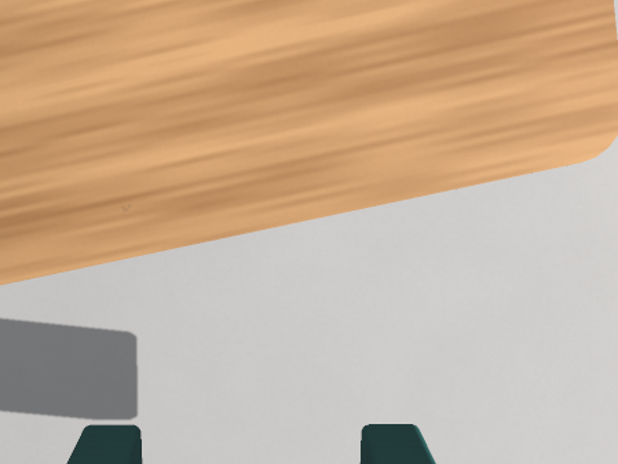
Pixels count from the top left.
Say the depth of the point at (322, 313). 5.2in
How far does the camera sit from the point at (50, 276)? 4.9in
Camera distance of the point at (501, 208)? 5.1in
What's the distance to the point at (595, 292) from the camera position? 5.3in
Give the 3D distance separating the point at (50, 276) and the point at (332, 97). 2.6in
